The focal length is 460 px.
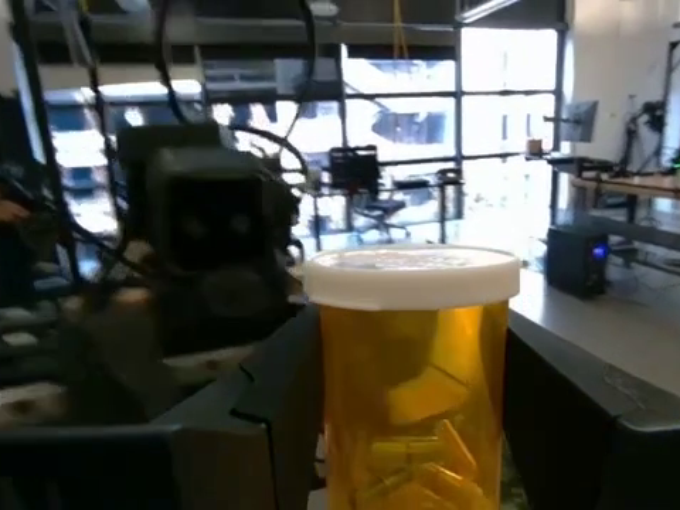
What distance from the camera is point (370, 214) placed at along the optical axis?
4.316m

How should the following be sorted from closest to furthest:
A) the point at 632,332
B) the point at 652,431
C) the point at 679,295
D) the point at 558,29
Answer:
the point at 652,431, the point at 632,332, the point at 679,295, the point at 558,29

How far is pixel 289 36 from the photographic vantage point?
434.9 centimetres

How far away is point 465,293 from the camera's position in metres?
0.079

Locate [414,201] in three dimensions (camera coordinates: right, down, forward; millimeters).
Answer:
(733, -518, 4464)

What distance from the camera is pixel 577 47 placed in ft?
14.297

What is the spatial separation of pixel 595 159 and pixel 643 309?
66.92 inches

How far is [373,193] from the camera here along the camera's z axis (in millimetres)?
4313

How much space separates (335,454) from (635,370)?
3016 mm

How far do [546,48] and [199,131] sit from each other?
5385 mm

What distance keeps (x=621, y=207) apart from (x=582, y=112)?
3.657ft

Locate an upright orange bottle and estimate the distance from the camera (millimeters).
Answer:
(410, 383), 81 millimeters

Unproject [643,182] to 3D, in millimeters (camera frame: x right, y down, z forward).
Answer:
(2422, -582, 3480)

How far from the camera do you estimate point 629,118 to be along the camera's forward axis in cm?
404.9

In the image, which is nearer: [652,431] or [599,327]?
[652,431]

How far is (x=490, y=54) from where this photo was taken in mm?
4582

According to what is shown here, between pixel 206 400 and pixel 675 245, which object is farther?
pixel 675 245

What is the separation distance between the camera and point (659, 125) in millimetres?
3796
